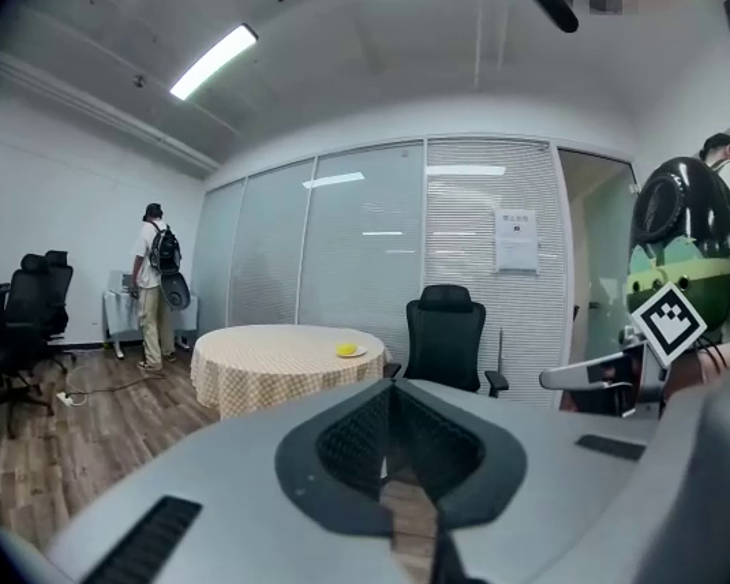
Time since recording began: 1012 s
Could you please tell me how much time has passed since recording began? It has been 1012 s since recording began.
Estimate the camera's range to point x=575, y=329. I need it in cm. 116.0
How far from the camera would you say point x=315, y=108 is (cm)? 189.8
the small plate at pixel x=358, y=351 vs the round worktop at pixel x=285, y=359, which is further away small plate
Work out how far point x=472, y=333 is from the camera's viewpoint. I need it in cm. 117.7
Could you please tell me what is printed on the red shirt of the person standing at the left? The shirt on the person at the left is actually white, not red.
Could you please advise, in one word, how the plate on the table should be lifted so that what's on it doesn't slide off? Level
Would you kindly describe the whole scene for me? This is an indoor room with a wood-look floor, glass partitions with blinds and a long ceiling light. A round table with a checked cloth stands near the middle beside a black office chair, and a person is standing by another table at the left. Dark gripper jaws fill the foreground, and a black-and-white square marker is visible at the right.
